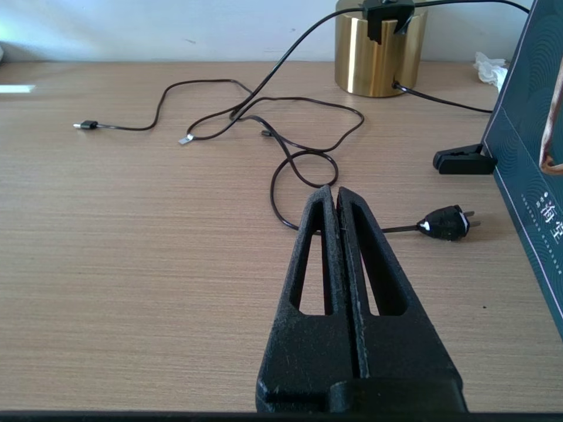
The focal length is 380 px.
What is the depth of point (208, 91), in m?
0.55
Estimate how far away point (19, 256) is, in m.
0.35
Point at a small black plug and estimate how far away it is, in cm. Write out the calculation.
Location: (446, 224)
Edges: (443, 208), (452, 239)
Size in the image = sqrt((452 - 443)**2 + (239 - 208)**2) = 32 px
Physical size ~ 3.0 cm
Distance = focal length * physical size / size in the image = 380 * 3.0 / 32 = 35.6 cm
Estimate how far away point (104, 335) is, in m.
0.29
